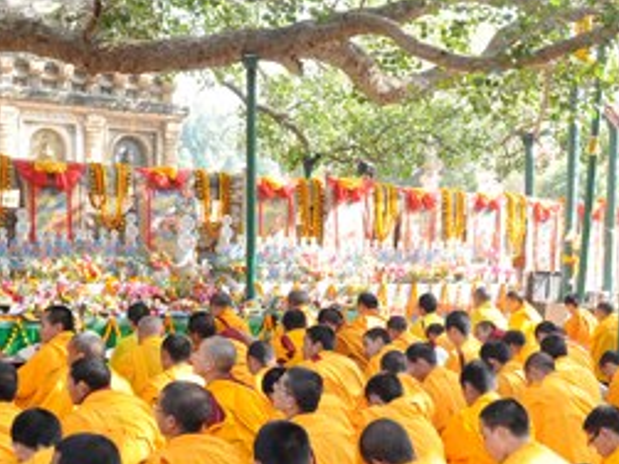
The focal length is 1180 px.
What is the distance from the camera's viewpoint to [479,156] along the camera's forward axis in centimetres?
2632

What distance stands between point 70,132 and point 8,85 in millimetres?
1777

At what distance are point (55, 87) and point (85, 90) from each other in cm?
70

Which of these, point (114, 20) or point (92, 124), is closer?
point (114, 20)

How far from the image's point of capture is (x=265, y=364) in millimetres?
10095

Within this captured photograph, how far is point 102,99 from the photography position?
95.3 ft

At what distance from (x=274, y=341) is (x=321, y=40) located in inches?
123

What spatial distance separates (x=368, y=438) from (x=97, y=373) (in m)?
2.43

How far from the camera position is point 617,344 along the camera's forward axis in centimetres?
1287

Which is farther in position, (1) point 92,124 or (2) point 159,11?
(1) point 92,124

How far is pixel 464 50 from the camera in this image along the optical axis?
15.1 metres

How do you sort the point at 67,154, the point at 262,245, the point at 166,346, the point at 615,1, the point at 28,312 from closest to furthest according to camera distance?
the point at 166,346, the point at 615,1, the point at 28,312, the point at 262,245, the point at 67,154

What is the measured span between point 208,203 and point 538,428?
9.43 m

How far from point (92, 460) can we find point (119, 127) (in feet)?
81.1

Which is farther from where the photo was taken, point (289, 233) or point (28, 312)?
point (289, 233)

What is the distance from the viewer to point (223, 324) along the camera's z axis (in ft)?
39.7

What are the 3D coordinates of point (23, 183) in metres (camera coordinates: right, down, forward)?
(-3.62, -0.59, 15.68)

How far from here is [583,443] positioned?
8302 millimetres

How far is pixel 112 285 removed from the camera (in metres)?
15.6

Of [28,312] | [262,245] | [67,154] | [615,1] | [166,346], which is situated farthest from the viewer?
[67,154]

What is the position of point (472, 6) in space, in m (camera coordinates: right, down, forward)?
(1.91, -2.63, 13.95)

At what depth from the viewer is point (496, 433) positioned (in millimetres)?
6663

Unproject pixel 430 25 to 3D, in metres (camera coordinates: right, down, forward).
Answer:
(1.47, -2.48, 14.46)
